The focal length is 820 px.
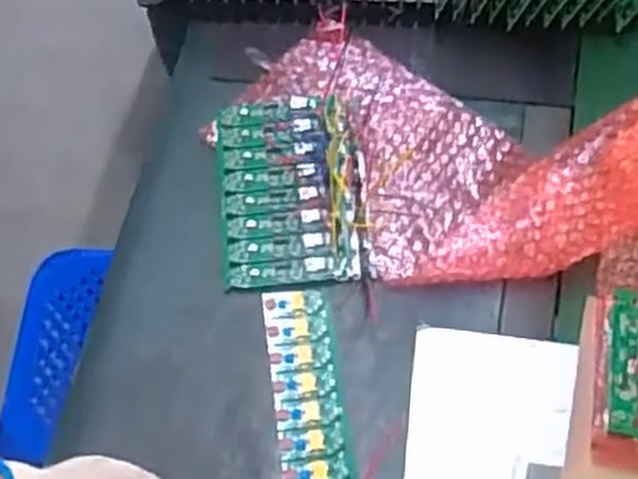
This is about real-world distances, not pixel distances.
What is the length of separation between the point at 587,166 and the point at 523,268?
9.2 cm

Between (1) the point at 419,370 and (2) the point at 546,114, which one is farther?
(2) the point at 546,114

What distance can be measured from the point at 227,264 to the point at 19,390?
0.412m

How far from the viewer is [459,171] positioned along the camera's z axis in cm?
65.4

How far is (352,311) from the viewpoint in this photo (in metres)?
0.621

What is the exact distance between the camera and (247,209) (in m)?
0.644

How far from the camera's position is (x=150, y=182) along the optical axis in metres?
0.694

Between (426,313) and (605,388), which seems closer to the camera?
(605,388)

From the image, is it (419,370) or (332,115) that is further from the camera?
(332,115)

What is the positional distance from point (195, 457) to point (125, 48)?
1.220 metres

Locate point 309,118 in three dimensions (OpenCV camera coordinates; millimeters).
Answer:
(-8, -98, 666)

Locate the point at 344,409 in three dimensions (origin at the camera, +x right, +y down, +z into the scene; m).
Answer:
(0.018, 0.120, 0.589)

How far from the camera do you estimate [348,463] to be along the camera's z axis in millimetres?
573

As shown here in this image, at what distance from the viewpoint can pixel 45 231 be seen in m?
1.517

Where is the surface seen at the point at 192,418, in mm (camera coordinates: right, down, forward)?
(-91, 129, 600)

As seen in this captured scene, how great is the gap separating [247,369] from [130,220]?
175 millimetres

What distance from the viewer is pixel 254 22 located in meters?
0.709

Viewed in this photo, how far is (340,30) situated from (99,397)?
1.181 ft

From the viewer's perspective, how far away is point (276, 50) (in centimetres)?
69.8

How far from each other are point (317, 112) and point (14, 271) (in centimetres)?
103.3

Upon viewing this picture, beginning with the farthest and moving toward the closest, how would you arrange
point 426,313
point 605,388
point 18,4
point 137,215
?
point 18,4 → point 137,215 → point 426,313 → point 605,388

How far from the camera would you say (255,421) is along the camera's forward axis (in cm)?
58.5

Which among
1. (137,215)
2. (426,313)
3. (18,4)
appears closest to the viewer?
(426,313)
